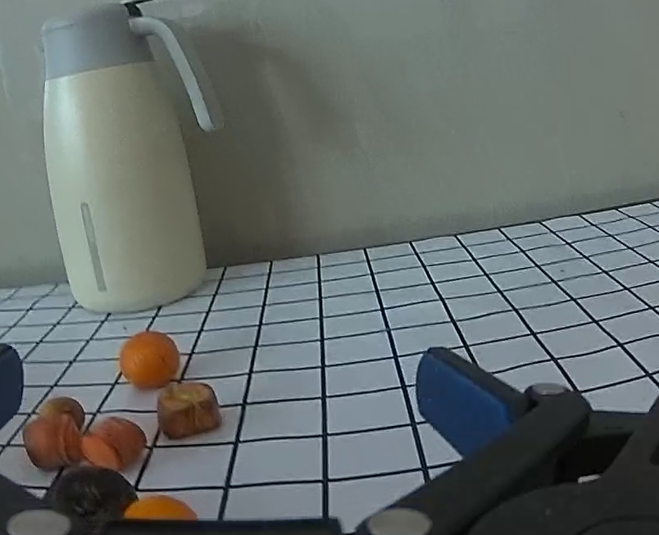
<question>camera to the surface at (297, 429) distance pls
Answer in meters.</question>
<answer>It's roughly 0.325 metres from the lens.</answer>
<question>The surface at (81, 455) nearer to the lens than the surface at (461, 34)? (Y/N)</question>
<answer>Y</answer>
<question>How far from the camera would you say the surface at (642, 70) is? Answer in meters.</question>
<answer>About 0.603 metres.</answer>
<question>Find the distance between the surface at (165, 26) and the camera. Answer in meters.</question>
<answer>Approximately 0.467 metres.</answer>
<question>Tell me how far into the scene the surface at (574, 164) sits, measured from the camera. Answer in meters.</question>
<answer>Approximately 0.629 metres.</answer>
